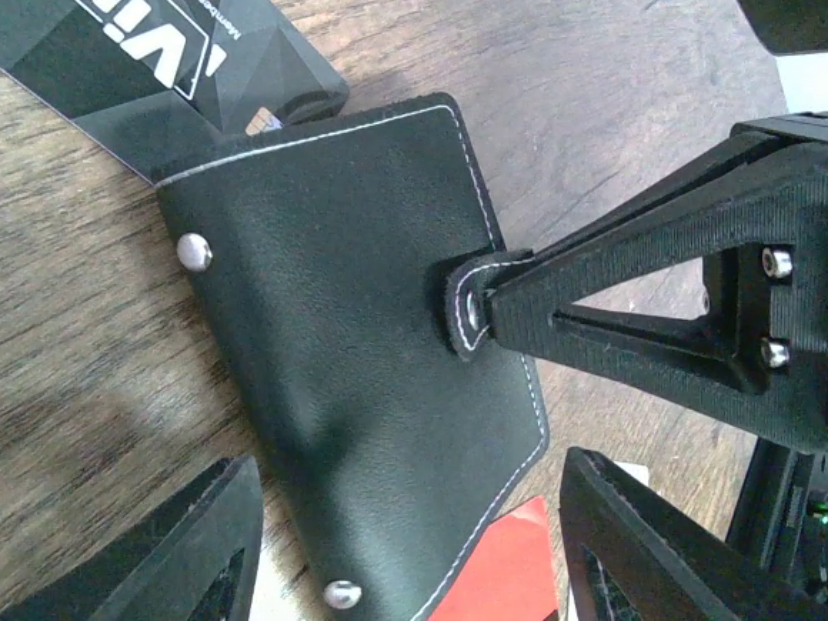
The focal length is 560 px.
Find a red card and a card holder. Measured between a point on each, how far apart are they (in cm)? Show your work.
Red card: pixel (506, 581), depth ≈ 16.3 cm
Card holder: pixel (337, 224), depth ≈ 11.3 cm
Gap in the image plane ≈ 10.8 cm
Depth gap = 16.3 - 11.3 = 5.0 cm
Distance = √(gap in the image plane² + depth gap²) = √(10.8² + 5.0²) = 11.9 cm
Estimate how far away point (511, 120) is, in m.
0.189
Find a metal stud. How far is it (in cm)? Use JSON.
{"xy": [194, 253], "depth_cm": 9.7}
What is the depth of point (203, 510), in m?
0.073
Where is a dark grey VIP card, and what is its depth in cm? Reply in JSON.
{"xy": [143, 36], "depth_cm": 10.8}
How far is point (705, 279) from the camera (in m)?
0.153
